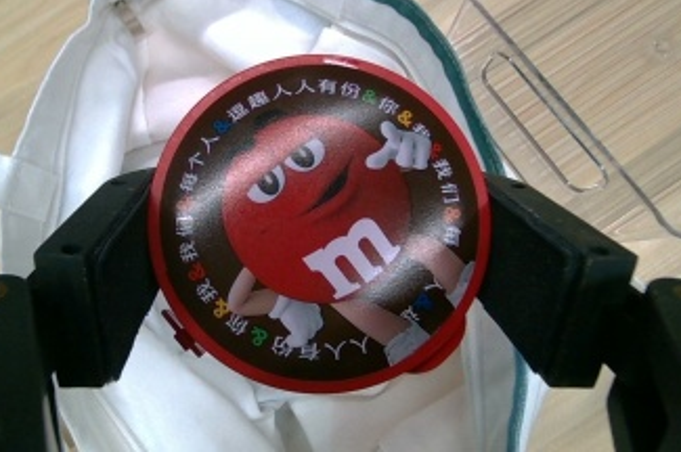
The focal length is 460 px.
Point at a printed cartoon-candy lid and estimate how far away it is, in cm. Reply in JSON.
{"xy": [321, 210], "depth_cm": 7.5}
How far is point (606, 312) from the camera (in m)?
0.069
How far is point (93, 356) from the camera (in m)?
0.070
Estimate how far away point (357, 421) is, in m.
0.243
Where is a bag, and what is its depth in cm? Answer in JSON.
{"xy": [200, 13], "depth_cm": 27.1}
